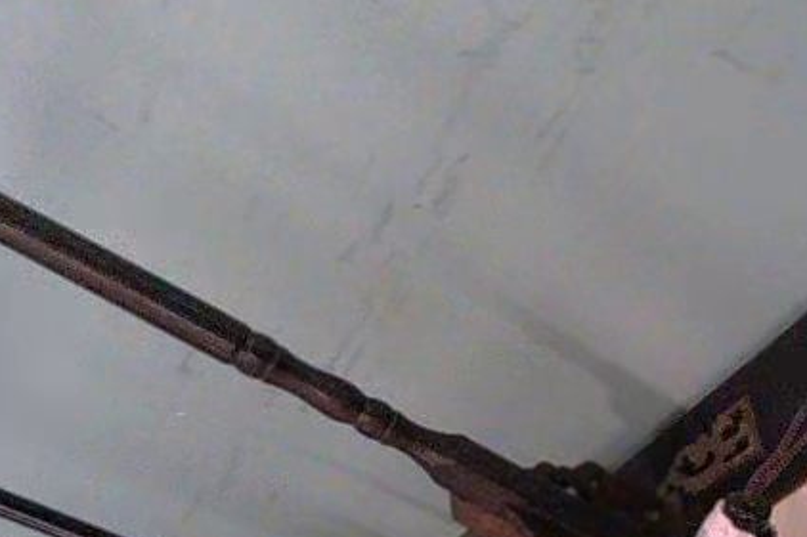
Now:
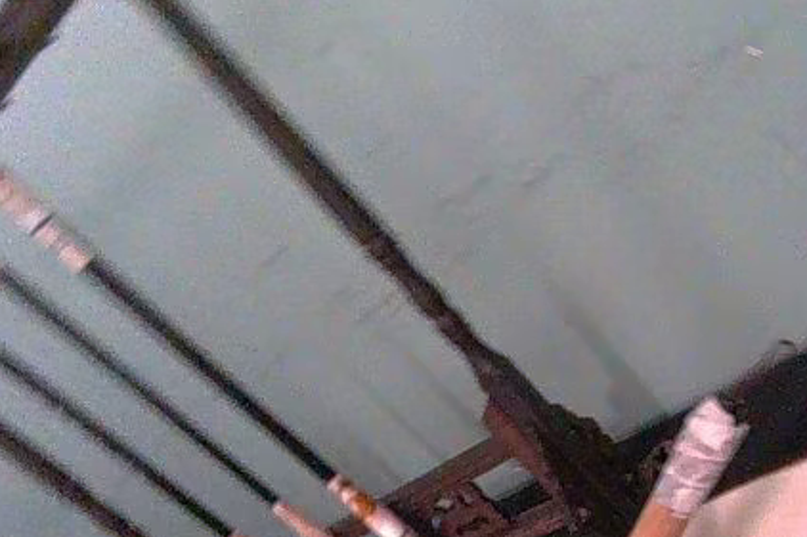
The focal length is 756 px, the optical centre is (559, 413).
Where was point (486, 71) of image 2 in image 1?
[343, 82]
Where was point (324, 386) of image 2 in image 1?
[293, 480]
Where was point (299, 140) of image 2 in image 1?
[97, 259]
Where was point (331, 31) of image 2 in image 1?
[144, 89]
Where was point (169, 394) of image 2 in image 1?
[135, 530]
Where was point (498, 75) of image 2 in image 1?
[358, 83]
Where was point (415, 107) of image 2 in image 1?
[276, 150]
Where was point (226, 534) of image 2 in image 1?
out of view
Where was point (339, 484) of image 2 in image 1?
out of view
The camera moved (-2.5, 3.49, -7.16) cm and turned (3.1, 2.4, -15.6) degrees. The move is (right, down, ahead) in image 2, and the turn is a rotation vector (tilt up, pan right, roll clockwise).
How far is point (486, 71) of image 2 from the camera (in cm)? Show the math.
Same point in image 1: (343, 82)
Lens distortion: small
With the camera's turn undone = (343, 82) rotated by (-3.1, -2.4, 15.6) degrees = (405, 77)
Parallax in x = 405 - 486 = -81 px
Pixels from centre = 405 - 559 = -154 px
Depth = (focal length * move right - pixels from centre * move ahead) / parallax = (756 * (-2.5) - (-154) * (-7.16)) / (-81) = (-1890 - 1102.64) / (-81) = -2992.64 / (-81) = 36.9 cm
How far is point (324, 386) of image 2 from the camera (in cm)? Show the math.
Same point in image 1: (293, 480)
Lens distortion: small
With the camera's turn undone = (293, 480) rotated by (-3.1, -2.4, 15.6) degrees = (242, 442)
Parallax in x = 242 - 324 = -82 px
Pixels from centre = 242 - 559 = -317 px
Depth = (focal length * move right - pixels from centre * move ahead) / parallax = (756 * (-2.5) - (-317) * (-7.16)) / (-82) = (-1890 - 2269.72) / (-82) = -4159.72 / (-82) = 50.7 cm
